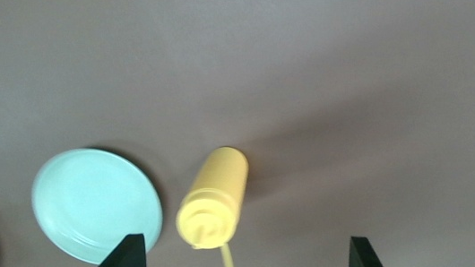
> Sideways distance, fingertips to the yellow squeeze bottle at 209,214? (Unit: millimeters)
Something like 55 mm left.
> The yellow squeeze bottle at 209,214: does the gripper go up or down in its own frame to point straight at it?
Go down.
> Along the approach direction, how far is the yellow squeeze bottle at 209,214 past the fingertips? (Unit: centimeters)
19.4 cm along the approach axis.
